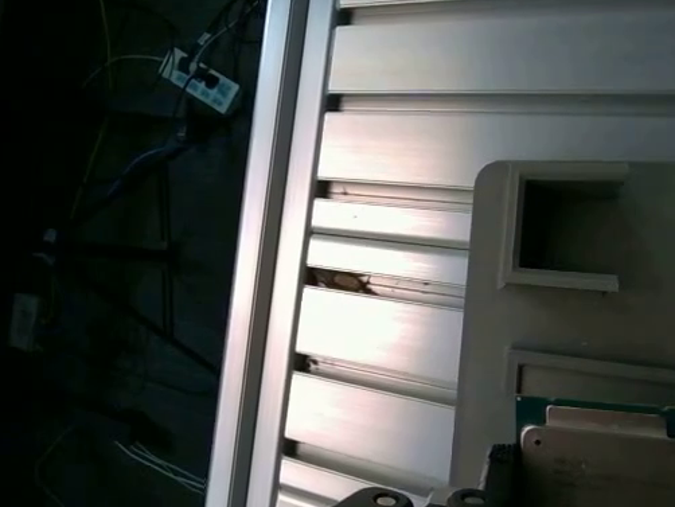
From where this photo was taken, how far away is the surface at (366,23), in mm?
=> The surface at (366,23) sits about 221 mm away.
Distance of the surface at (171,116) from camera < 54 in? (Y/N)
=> Y
